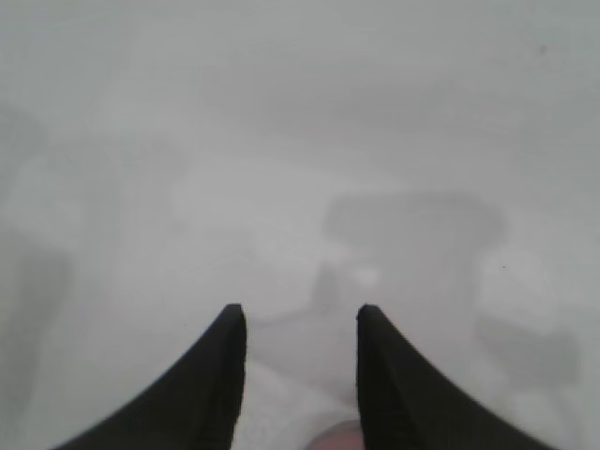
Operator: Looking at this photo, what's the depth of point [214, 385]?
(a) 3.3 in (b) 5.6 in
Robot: a
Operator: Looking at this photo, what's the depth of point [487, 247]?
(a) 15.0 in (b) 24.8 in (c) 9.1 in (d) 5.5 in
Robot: c
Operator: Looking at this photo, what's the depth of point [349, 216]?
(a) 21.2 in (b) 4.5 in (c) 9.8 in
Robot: c
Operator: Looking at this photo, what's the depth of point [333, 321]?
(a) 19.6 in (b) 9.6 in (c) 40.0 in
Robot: b
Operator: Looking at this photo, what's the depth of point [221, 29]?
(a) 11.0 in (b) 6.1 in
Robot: a
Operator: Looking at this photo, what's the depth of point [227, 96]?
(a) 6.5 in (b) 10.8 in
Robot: b
